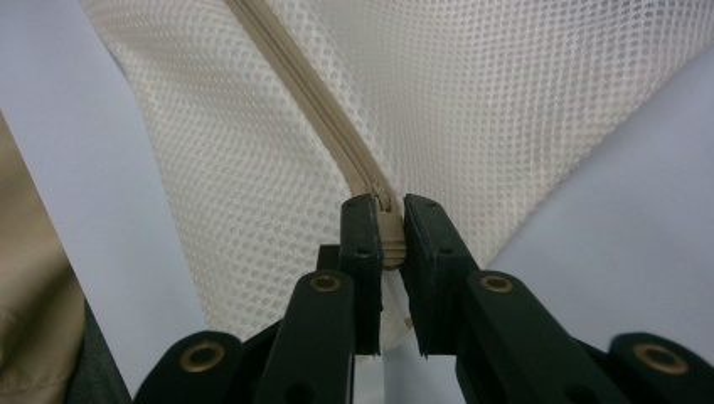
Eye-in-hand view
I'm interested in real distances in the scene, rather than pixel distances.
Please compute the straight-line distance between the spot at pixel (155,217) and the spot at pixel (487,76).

roughly 17.3 cm

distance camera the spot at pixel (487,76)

roughly 17.0 cm

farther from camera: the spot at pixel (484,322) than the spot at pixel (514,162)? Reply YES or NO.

NO

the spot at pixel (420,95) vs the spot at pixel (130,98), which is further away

the spot at pixel (130,98)

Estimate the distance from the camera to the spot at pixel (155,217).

roughly 18.0 cm

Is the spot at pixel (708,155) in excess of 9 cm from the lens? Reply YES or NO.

YES

